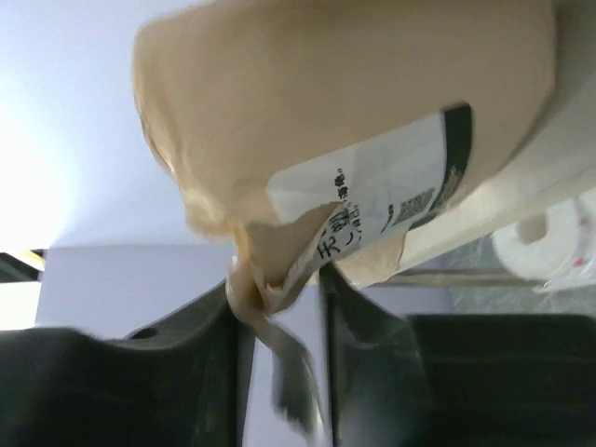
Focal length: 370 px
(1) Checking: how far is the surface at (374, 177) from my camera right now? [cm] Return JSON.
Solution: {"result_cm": 10.0}
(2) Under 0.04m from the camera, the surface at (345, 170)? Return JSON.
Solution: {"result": false}
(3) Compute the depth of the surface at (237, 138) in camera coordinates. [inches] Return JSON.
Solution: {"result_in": 3.3}
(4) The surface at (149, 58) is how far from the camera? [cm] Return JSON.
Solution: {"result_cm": 8.6}
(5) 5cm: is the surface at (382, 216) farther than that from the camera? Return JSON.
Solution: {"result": true}
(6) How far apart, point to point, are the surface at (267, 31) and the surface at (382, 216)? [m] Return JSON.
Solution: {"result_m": 0.058}
